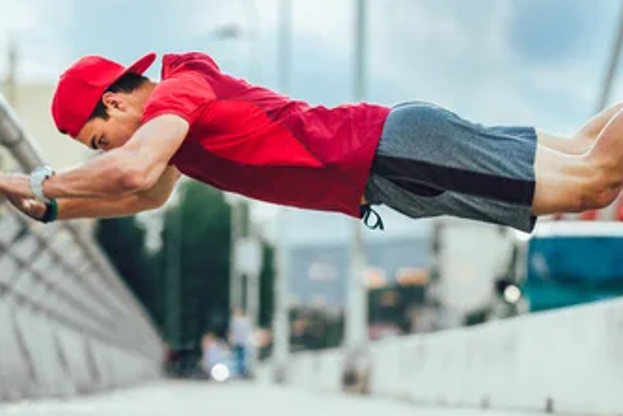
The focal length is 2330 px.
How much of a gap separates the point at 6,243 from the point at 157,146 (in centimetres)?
649

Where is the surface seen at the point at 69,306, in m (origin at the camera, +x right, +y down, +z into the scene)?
(-2.27, 0.93, 22.02)

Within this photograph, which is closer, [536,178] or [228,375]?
[536,178]

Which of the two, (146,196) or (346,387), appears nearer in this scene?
(146,196)

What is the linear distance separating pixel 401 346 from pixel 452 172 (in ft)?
57.2

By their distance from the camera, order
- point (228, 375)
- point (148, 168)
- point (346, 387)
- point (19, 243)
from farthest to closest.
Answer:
1. point (228, 375)
2. point (346, 387)
3. point (19, 243)
4. point (148, 168)

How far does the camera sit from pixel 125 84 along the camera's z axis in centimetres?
755

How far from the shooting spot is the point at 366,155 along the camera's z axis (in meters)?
7.50

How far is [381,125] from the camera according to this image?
7561 millimetres

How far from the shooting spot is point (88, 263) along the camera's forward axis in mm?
22863

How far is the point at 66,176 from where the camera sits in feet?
24.3

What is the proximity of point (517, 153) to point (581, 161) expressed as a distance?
22 cm

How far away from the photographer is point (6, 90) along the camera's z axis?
70735 mm

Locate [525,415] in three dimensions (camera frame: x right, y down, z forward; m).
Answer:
(1.27, 1.23, 13.85)

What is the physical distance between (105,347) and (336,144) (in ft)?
60.1

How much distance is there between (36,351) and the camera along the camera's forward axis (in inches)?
606

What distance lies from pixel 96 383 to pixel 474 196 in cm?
1549

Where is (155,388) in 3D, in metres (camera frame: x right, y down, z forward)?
(-2.21, 2.57, 33.28)

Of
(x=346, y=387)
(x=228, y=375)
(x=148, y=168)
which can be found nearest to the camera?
(x=148, y=168)

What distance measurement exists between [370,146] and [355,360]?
22.7m

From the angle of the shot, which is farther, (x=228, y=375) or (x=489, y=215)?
(x=228, y=375)

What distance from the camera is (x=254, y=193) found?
7622mm

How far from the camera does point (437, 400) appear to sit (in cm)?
2103
